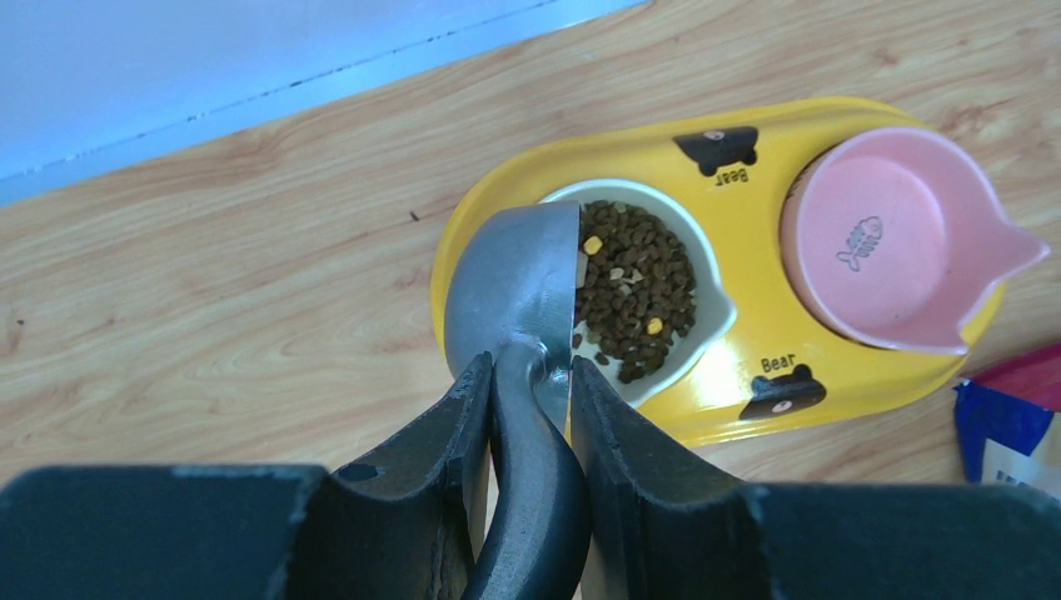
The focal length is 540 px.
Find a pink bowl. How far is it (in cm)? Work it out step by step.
Location: (903, 244)
Edges: (808, 166), (979, 308)
Size in the image = sqrt((979 - 808)^2 + (308 - 166)^2) = 222 px
True size ≈ 13.1 cm
Distance = focal length * true size / size in the image = 540 * 13.1 / 222 = 31.9 cm
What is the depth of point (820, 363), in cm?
31.3
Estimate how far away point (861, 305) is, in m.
0.328
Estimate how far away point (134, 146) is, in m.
0.352
